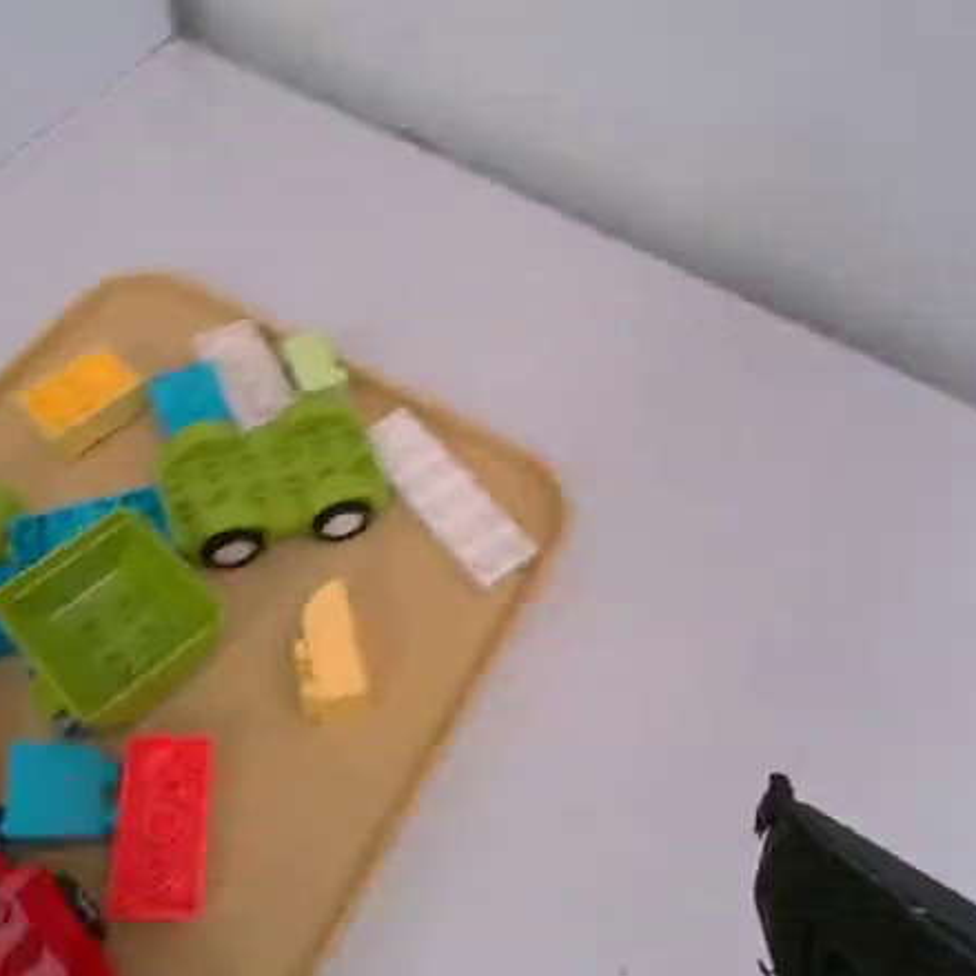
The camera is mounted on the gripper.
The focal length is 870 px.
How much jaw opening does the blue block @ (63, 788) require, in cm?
3.7
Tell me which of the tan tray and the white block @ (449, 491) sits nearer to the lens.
tan tray
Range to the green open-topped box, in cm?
33.7
